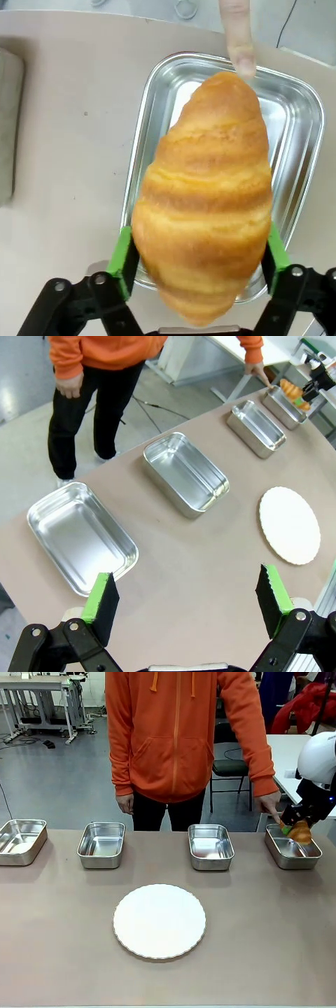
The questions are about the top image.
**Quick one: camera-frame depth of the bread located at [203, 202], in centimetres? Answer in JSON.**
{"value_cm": 9.6}

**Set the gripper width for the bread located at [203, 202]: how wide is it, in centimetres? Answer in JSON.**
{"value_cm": 5.3}

